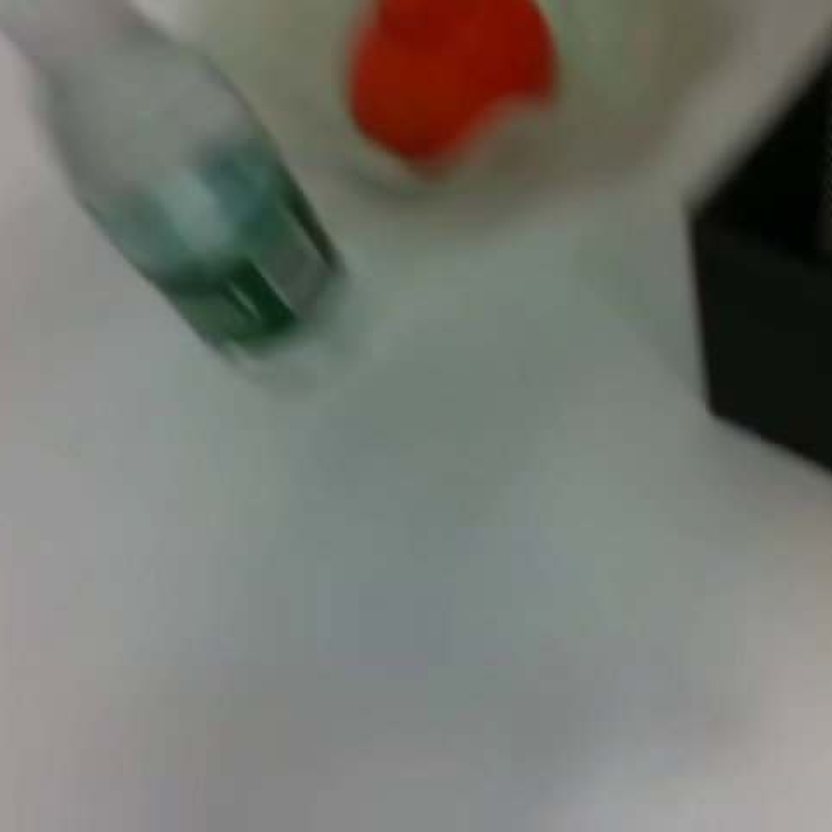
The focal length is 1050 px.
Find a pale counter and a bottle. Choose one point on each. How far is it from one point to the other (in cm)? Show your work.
Pale counter: at (448, 607), depth ≈ 33.4 cm
Bottle: at (189, 201), depth ≈ 31.3 cm
Difference across the image ≈ 14.6 cm
Depth difference = 33.4 - 31.3 = 2.1 cm
Total distance = √(difference across the image² + depth difference²) = √(14.6² + 2.1²) = 14.8 cm
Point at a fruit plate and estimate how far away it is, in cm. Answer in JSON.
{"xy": [659, 78], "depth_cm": 42.2}
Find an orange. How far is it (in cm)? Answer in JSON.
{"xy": [444, 68], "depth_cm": 37.4}
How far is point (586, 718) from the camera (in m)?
0.307
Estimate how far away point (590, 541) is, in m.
0.334
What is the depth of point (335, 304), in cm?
38.0
